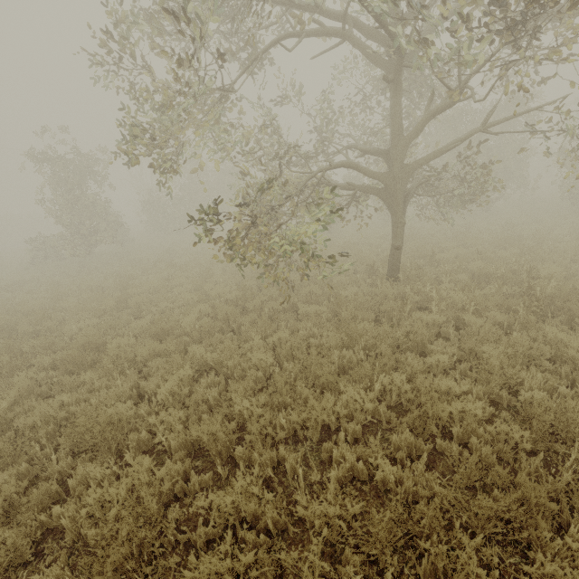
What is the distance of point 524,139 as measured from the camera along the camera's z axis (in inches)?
635

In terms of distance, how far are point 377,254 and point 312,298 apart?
5486mm

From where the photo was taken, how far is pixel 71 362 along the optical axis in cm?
710

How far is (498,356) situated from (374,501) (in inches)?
135

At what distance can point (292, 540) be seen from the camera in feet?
10.6

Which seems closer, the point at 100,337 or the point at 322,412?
the point at 322,412

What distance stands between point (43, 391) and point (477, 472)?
792cm

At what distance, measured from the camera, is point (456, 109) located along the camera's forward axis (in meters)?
14.8

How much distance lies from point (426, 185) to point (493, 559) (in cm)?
985

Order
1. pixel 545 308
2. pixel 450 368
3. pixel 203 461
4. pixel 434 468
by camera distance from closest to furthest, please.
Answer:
pixel 434 468 < pixel 203 461 < pixel 450 368 < pixel 545 308

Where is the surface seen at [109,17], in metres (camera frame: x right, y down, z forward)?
(-3.64, -5.51, 5.86)

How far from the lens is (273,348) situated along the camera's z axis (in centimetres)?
693

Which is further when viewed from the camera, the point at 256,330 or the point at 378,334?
the point at 256,330

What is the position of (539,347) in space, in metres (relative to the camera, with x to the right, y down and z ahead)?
(4.59, 1.07, 5.31)

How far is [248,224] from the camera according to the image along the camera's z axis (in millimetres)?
6227

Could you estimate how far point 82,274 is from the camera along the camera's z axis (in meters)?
14.5

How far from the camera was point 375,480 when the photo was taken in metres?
3.73

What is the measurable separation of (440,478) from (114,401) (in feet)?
17.6

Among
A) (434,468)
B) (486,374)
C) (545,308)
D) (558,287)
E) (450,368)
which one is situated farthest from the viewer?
(558,287)

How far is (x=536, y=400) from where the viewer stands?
4.06 m

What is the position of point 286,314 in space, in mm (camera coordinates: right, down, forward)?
(-93, 727, 8461)

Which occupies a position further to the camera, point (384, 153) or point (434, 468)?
point (384, 153)

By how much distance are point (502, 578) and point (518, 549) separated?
359mm
